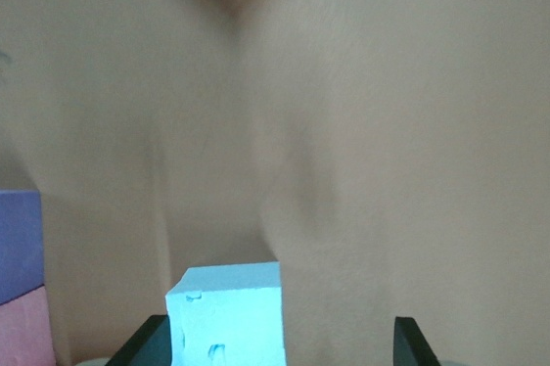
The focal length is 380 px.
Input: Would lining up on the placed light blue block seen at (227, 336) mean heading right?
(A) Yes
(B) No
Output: B
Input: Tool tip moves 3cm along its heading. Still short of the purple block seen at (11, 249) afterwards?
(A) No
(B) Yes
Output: B
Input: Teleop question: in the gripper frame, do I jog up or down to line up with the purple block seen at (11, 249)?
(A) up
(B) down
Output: A
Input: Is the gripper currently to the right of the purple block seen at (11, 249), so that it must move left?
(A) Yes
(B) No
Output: A
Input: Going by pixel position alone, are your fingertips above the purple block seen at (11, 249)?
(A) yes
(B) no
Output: B
